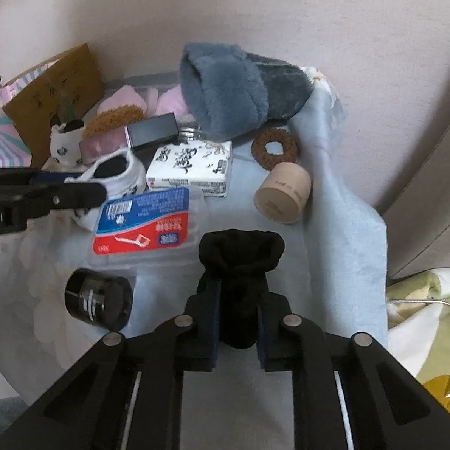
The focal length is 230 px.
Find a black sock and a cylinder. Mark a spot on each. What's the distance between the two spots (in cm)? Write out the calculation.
Black sock: pixel (239, 261), depth ≈ 11.2 cm
Cylinder: pixel (283, 197), depth ≈ 14.3 cm
Offset in the image plane ≈ 4.4 cm
Depth offset = 14.3 − 11.2 = 3.1 cm
Total distance = √(offset in the image plane² + depth offset²) = √(4.4² + 3.1²) = 5.4 cm
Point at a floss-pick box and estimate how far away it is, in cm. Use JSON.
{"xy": [145, 221], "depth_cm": 12.6}
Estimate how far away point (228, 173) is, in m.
0.169
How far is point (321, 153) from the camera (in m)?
0.150
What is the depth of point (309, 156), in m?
0.161
